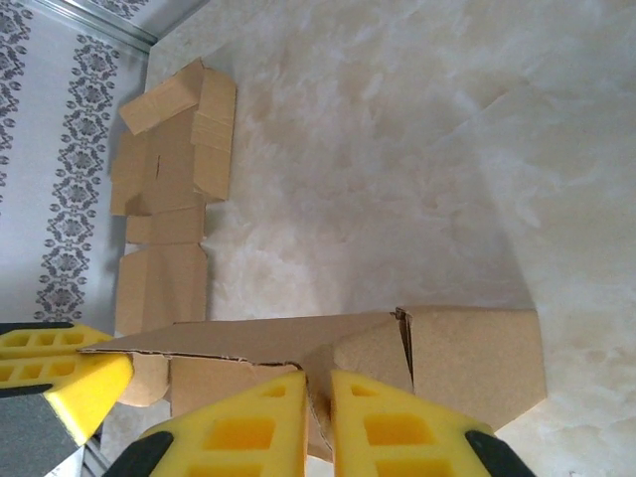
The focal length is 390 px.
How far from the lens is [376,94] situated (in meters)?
0.335

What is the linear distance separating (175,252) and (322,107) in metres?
0.294

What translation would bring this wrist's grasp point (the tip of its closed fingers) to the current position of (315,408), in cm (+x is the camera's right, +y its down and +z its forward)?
(-0.1, 0.5, 0.0)

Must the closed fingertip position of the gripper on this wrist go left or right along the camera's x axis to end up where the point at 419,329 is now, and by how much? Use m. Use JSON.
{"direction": "right", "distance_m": 0.036}

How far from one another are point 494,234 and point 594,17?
13.9 cm

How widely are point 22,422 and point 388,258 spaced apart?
0.784 ft

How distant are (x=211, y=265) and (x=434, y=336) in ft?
1.232

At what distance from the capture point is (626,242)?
20.7cm

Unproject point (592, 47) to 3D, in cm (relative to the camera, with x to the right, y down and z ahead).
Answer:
(16.2, -11.6, 22.9)

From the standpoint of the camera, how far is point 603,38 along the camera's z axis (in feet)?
0.739

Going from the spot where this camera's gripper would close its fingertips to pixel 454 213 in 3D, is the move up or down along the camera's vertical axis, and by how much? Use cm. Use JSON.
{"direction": "up", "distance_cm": 5.6}

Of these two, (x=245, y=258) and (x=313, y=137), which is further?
(x=245, y=258)

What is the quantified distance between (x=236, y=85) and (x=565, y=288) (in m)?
0.420

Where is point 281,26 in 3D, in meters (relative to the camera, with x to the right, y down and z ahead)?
(-0.041, -0.245, 0.440)

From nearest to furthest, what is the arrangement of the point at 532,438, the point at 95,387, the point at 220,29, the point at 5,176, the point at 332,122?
the point at 95,387, the point at 532,438, the point at 332,122, the point at 220,29, the point at 5,176

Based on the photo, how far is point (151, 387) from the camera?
0.678 feet

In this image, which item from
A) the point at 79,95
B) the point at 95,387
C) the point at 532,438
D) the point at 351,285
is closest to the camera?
the point at 95,387

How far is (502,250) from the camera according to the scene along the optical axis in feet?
0.820

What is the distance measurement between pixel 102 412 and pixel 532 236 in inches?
10.02

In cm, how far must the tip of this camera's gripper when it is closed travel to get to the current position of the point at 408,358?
5.1

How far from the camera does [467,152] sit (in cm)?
27.4

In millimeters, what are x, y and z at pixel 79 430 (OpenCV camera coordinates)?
(-107, 84, 173)

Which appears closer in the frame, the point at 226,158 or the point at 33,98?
the point at 226,158

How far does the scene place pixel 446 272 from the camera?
0.897ft

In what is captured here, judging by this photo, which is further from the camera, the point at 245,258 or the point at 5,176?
the point at 5,176

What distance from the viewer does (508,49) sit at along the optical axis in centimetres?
26.2

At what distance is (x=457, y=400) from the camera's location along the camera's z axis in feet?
0.499
